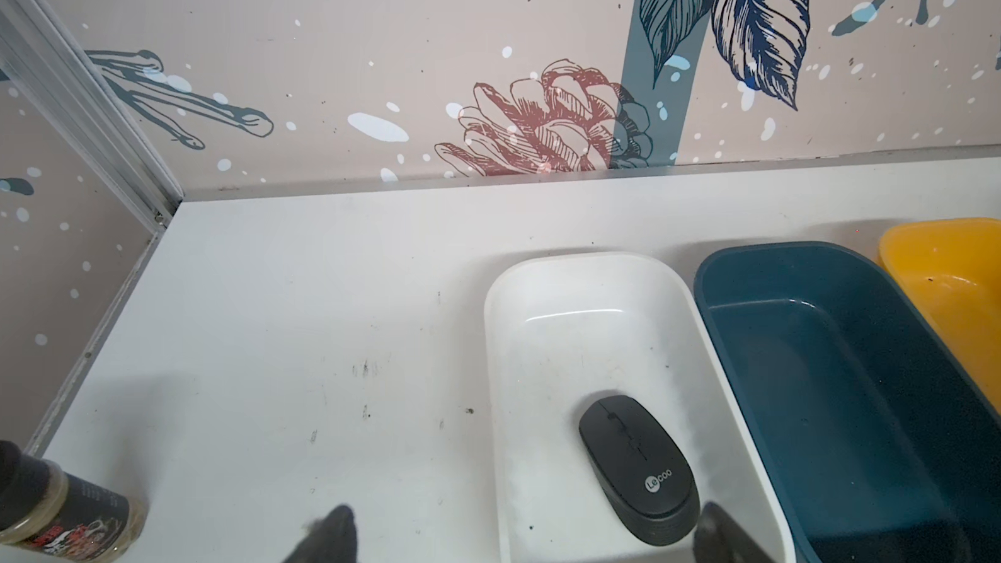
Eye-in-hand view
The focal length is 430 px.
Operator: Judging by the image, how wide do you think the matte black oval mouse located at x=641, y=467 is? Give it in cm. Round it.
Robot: approximately 6 cm
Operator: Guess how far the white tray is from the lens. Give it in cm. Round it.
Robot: approximately 39 cm
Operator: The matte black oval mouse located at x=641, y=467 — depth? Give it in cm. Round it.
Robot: approximately 29 cm
